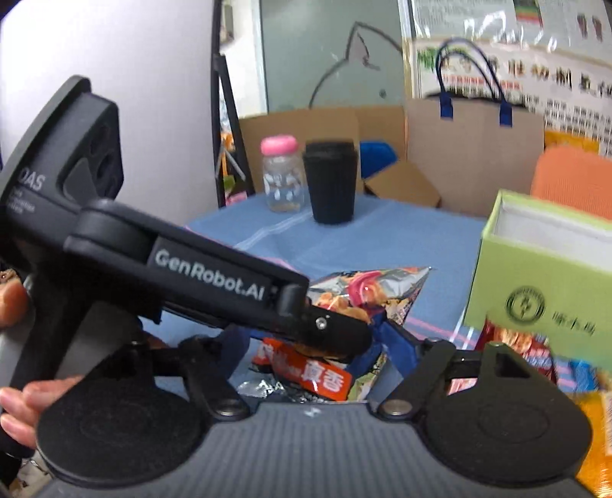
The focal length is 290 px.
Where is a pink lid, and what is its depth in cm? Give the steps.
Location: (281, 144)
Edges: (260, 147), (298, 143)
Size in pixels = √((298 − 260)² + (147 − 143)²) = 38 px
Real size ≈ 6.6 cm
Distance = focal length × real size ÷ size in pixels = 290 × 6.6 ÷ 38 = 50.4 cm
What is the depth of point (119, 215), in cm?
7.4
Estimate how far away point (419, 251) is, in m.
0.35
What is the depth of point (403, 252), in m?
0.35
